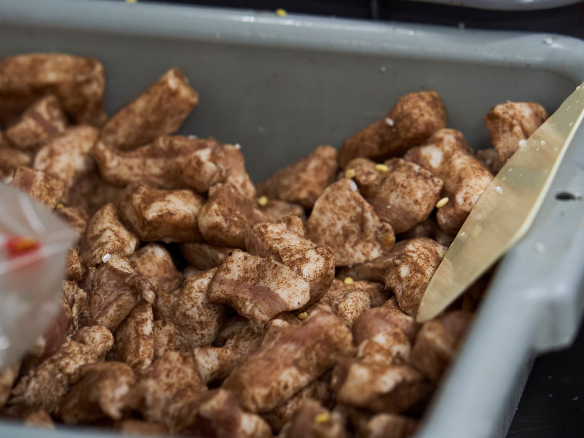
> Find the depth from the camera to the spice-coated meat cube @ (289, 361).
approx. 46.3 centimeters
